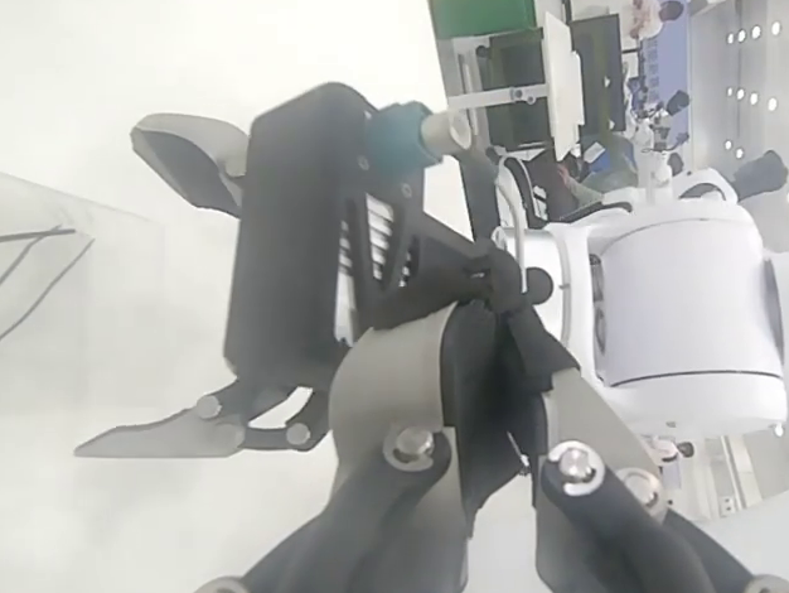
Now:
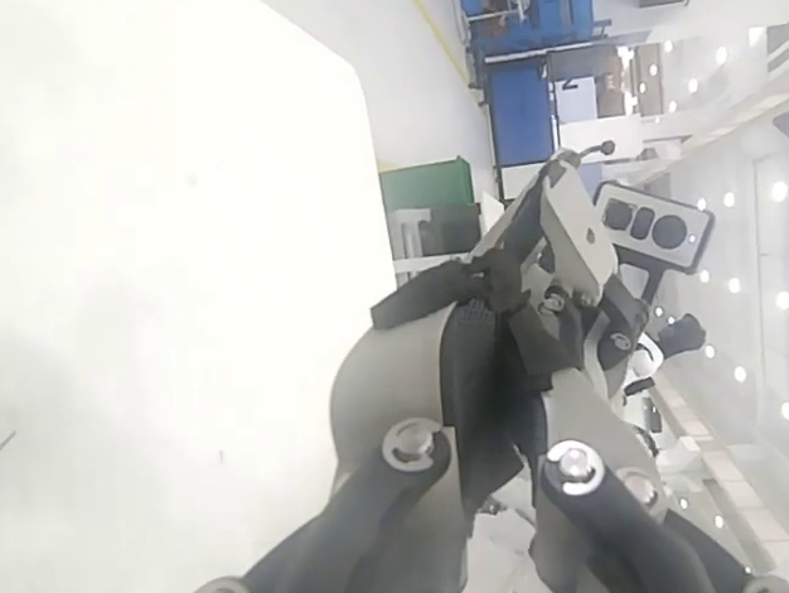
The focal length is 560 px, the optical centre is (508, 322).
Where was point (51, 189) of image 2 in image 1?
out of view
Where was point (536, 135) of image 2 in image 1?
out of view
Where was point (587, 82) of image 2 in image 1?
out of view
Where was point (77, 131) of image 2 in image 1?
out of view
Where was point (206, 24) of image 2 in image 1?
out of view
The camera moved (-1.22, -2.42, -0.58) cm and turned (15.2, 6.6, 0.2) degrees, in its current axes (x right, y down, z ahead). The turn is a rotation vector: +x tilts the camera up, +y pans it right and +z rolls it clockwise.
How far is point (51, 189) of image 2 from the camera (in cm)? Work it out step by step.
Same point in image 1: out of view, so can't triangulate
Depth by eye: about 30.0 cm
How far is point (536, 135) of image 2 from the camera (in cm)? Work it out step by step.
Same point in image 1: out of view, so can't triangulate
Depth by eye: about 610.2 cm
